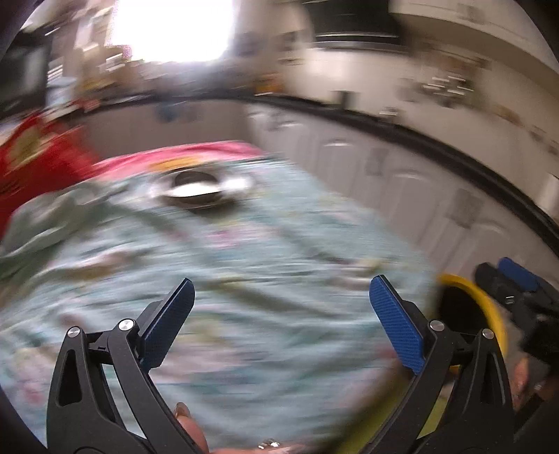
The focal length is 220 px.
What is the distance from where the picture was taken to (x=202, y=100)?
51.49 inches

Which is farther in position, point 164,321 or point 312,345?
point 312,345

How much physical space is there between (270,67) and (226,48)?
0.531 m

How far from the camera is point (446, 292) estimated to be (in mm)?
373

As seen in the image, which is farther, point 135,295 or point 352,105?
point 352,105

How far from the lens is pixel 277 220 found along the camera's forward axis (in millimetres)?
368

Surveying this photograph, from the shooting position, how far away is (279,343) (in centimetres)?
18.8

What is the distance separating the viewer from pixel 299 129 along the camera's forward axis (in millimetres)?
1151

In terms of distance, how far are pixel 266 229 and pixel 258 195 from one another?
106mm

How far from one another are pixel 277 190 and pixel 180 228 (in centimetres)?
23.2

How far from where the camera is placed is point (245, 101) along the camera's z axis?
1.483 m

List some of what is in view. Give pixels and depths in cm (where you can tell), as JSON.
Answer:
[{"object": "yellow-rimmed bin", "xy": [489, 311]}, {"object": "dark round dish", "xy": [196, 192]}, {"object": "pale floral cloth", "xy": [245, 265], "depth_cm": 26.7}]

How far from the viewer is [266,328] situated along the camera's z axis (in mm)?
200

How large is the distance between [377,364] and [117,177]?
2.018 feet

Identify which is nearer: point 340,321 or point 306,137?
point 340,321

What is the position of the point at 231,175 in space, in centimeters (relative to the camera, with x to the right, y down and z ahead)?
(-10.6, -10.4, 45.7)

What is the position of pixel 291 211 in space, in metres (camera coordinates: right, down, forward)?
(0.023, -0.021, 0.402)

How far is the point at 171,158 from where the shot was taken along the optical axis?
55.9cm
